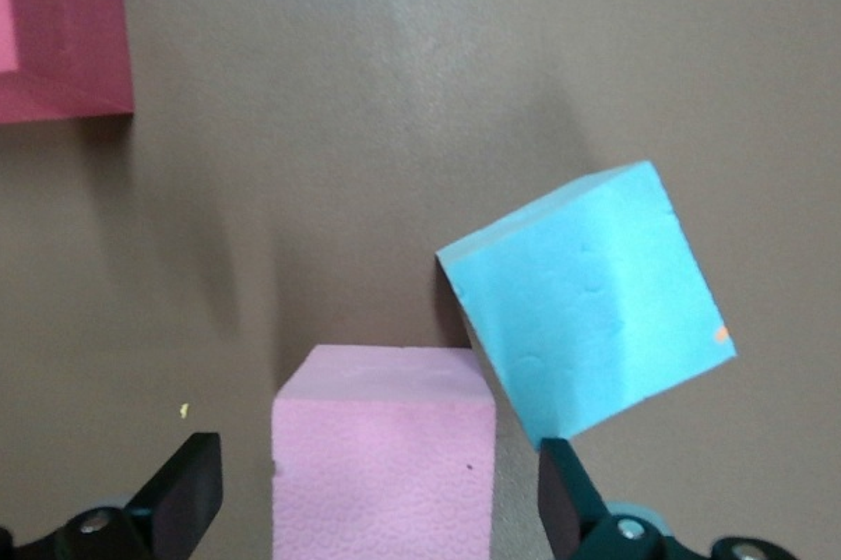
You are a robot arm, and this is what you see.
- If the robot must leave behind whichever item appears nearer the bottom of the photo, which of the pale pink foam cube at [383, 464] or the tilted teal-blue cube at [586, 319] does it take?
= the tilted teal-blue cube
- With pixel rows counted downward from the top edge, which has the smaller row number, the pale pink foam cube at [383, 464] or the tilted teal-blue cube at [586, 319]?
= the tilted teal-blue cube
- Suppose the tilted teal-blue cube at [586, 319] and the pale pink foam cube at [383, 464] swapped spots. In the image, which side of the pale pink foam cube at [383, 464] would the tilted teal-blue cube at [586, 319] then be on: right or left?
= left
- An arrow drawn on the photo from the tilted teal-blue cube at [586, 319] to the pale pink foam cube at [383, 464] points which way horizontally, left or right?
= left
